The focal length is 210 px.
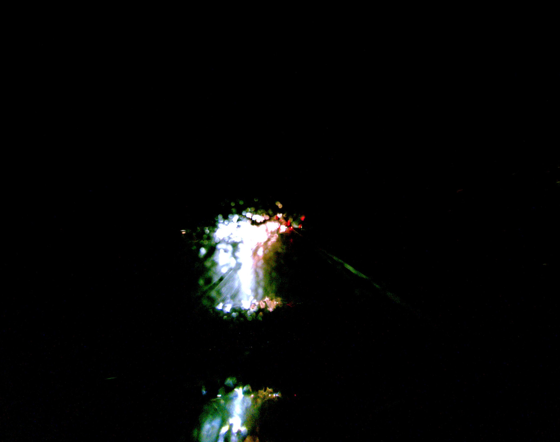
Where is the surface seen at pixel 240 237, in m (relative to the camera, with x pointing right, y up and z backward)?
(-3.28, -1.30, -15.83)

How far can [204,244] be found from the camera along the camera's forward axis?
14.3 m

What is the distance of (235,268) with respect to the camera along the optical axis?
6864 mm

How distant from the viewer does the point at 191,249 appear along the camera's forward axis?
36.8ft

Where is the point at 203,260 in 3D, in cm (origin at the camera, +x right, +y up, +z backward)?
(-317, -158, -827)

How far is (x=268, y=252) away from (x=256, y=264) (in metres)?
2.77

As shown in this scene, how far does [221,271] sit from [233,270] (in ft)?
1.16

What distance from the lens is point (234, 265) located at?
7.04 m

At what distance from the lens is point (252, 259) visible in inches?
333

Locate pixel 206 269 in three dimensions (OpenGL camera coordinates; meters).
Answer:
(-2.53, -1.59, -6.81)

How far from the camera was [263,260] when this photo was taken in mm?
8214

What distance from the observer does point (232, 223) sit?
15.8 m

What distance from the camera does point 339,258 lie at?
317 inches

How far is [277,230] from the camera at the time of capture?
22.6 metres
